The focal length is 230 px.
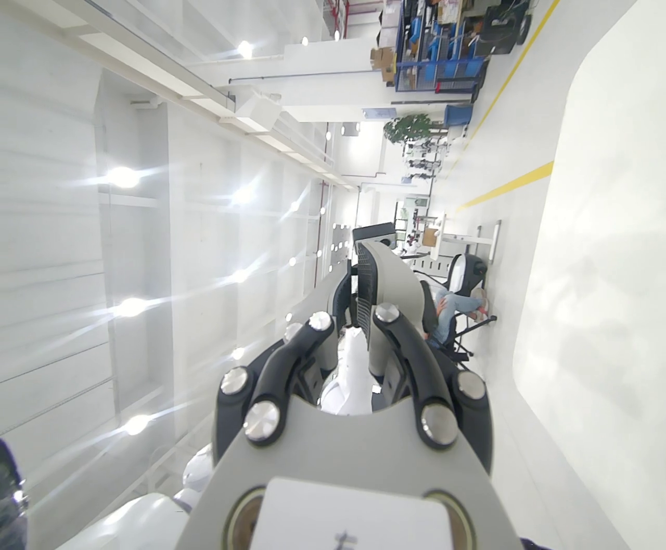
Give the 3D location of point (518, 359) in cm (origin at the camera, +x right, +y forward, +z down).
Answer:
(31.7, 44.5, 19.5)

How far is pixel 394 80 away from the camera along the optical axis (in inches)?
172.01

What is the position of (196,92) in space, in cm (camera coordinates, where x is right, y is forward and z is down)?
(-253.1, 376.2, -266.1)

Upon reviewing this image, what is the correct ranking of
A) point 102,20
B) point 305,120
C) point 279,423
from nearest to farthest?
1. point 279,423
2. point 102,20
3. point 305,120

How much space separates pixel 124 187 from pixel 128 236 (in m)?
0.783

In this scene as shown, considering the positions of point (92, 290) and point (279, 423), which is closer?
point (279, 423)

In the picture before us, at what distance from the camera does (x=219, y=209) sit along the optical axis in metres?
4.608

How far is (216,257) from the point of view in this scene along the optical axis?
15.069ft

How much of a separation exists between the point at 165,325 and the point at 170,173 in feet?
8.478

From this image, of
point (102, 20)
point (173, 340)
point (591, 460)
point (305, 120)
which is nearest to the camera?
point (591, 460)

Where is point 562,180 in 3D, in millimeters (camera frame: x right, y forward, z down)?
(359, 398, -132)

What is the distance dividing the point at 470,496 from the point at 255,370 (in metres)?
0.066

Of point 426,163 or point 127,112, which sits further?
point 426,163

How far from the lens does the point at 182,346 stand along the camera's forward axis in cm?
417.3

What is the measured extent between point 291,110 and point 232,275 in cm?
393.3

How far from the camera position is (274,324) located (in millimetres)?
6197

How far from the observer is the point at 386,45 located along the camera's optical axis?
4084 millimetres

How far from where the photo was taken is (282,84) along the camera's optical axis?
16.459 ft

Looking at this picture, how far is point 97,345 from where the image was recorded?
3427 millimetres

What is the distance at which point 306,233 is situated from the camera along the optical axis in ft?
22.974

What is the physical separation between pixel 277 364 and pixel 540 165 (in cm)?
239.5

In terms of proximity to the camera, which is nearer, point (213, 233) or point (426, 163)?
point (213, 233)

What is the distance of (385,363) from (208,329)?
5.500 meters
